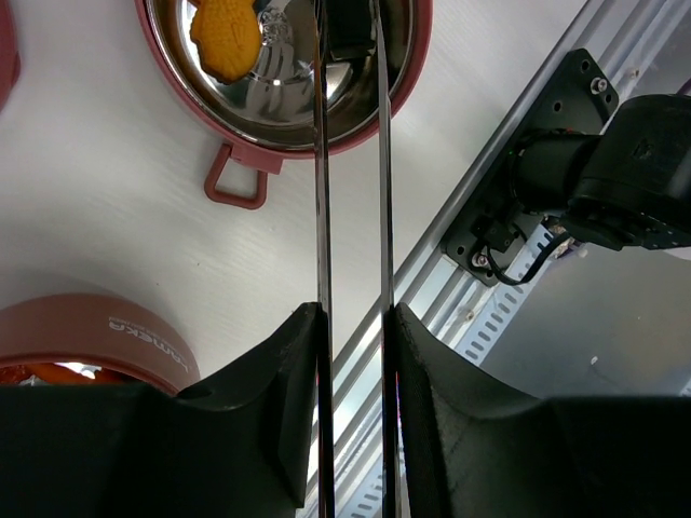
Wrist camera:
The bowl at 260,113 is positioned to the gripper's left.
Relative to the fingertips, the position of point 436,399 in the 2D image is lower.
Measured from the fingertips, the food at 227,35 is 6.9 inches away.
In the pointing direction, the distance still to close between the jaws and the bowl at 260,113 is 6.0 inches.
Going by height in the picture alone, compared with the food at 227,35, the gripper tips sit lower.
